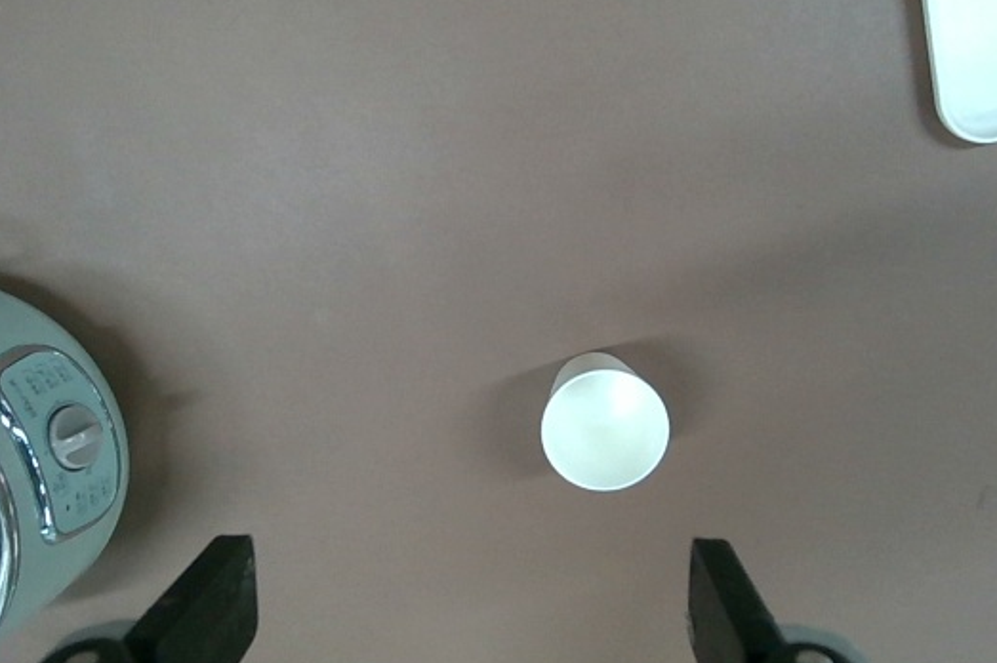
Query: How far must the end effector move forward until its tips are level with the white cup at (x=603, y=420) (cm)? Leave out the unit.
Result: 27.8
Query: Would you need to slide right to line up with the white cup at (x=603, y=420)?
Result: Yes.
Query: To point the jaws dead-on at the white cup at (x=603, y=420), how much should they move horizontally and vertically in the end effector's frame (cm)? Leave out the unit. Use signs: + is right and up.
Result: [6.0, -3.4]
